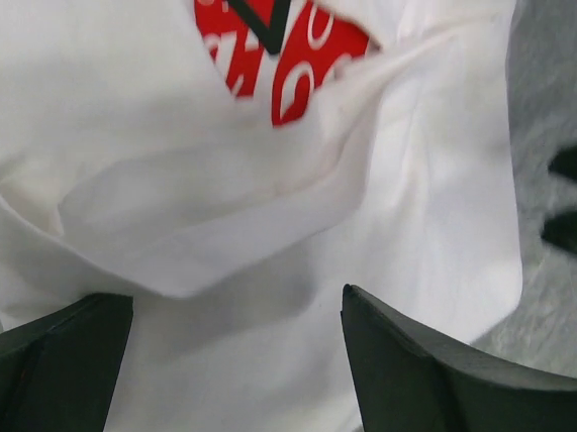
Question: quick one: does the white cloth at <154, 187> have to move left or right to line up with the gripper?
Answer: Right

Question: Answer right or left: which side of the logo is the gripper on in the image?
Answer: Left

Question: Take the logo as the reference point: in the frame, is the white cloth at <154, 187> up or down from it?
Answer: Down

